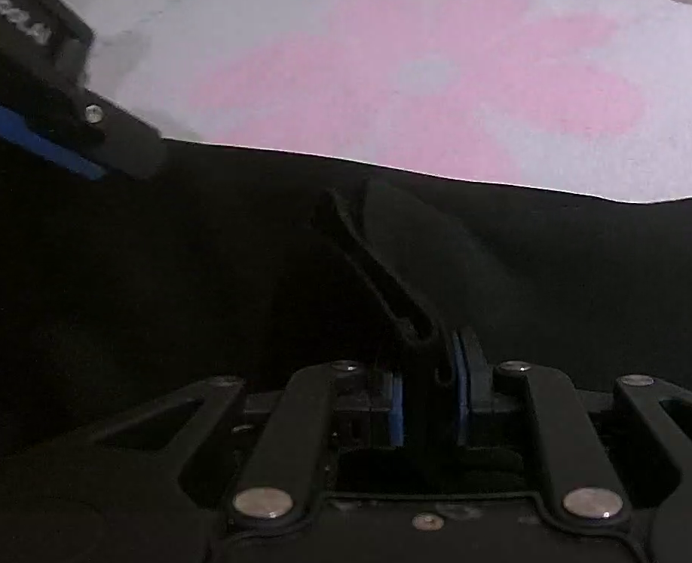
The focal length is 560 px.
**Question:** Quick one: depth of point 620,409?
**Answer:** 0.082 meters

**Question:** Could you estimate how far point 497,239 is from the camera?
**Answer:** 0.195 meters

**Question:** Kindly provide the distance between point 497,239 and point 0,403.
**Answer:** 0.186 meters

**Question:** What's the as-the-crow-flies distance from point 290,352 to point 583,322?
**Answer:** 0.092 meters

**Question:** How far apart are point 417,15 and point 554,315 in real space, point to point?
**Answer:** 0.249 meters

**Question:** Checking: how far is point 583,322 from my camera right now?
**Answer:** 0.171 meters

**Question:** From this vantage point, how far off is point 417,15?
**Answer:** 0.337 meters

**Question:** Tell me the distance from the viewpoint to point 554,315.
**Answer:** 0.170 meters

